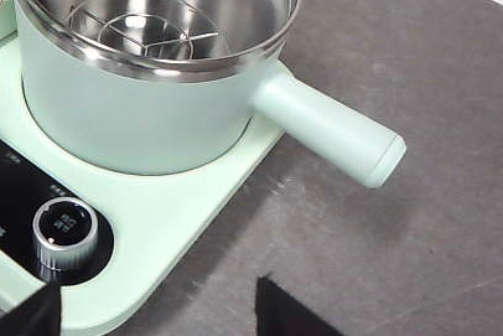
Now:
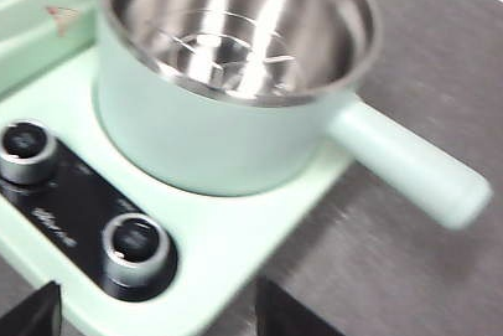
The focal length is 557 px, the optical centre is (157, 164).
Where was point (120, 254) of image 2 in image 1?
[52, 239]
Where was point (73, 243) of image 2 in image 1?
[3, 232]
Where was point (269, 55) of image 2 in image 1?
[194, 32]
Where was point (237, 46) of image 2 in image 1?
[162, 26]
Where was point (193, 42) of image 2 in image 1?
[121, 25]
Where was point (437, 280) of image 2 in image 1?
[373, 242]
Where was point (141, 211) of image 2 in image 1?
[73, 195]
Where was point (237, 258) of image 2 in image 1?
[172, 234]
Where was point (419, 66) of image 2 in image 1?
[350, 37]
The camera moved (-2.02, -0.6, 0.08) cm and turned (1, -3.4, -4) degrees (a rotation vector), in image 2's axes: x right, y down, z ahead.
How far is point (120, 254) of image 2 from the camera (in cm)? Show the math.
Same point in image 1: (52, 239)
Lens distortion: small
Corrected for the turn = (52, 239) rotated by (-1, 3.4, 4) degrees = (80, 242)
Parallax in x = 80 - 120 = -40 px
Pixels from centre = 80 - 157 = -77 px
Depth = (focal length * move right - pixels from centre * move ahead) / parallax = (557 * (-2.02) - (-77) * 0.08) / (-40) = (-1125.14 - (-6.16)) / (-40) = -1118.98 / (-40) = 28.0 cm
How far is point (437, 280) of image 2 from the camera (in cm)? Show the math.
Same point in image 1: (373, 242)
Lens distortion: small
Corrected for the turn = (373, 242) rotated by (-1, 3.4, 4) degrees = (406, 271)
Parallax in x = 406 - 437 = -31 px
Pixels from centre = 406 - 157 = 249 px
Depth = (focal length * move right - pixels from centre * move ahead) / parallax = (557 * (-2.02) - 249 * 0.08) / (-31) = (-1125.14 - 19.92) / (-31) = -1145.06 / (-31) = 36.9 cm
